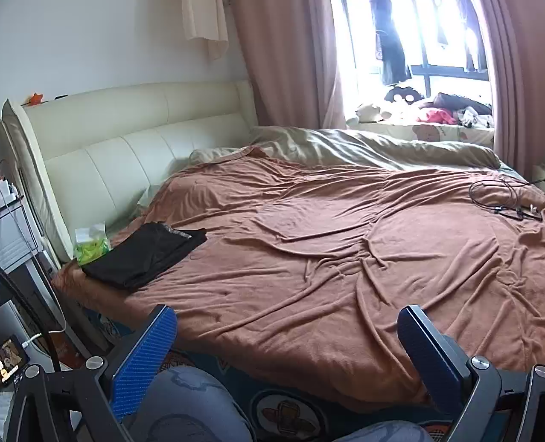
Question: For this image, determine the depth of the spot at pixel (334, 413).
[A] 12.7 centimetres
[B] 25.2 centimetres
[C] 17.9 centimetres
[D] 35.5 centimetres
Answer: D

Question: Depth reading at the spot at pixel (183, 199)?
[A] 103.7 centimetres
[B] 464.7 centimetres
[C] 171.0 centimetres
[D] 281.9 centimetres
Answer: A

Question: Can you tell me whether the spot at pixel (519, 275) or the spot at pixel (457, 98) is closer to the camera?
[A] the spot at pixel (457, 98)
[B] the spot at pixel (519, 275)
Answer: B

